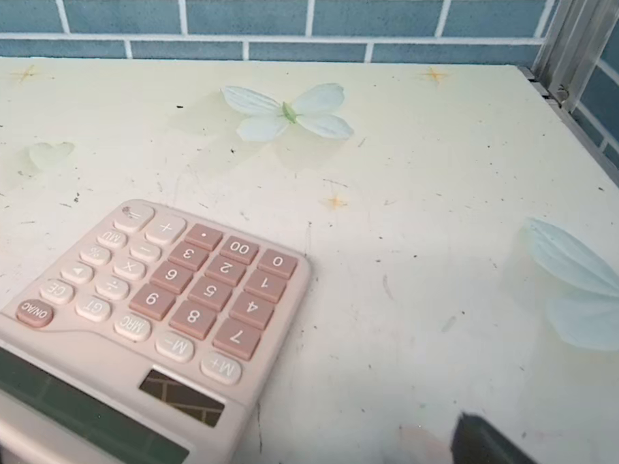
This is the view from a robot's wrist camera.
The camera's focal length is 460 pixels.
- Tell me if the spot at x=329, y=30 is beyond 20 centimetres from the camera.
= Yes.
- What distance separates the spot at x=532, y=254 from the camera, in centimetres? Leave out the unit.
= 29.3
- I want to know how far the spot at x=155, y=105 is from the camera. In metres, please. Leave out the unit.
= 0.363
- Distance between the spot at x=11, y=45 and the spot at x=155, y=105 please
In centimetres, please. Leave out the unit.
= 22.3
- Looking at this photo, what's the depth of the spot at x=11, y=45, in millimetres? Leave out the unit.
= 431
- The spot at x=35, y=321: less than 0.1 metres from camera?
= No.
